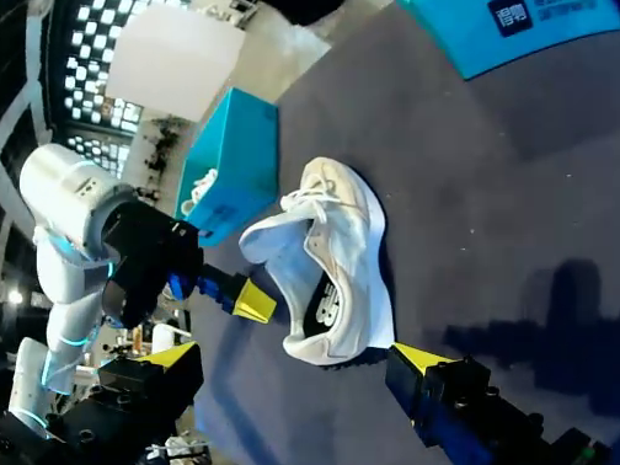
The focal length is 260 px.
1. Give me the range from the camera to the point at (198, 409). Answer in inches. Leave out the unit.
27.5
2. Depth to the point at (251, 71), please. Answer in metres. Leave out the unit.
3.639
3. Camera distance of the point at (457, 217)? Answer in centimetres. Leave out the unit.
25.1
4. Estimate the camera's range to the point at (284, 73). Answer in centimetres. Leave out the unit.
264.7
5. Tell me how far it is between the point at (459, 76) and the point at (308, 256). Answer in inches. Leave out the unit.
12.8
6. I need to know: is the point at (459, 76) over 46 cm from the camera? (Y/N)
N
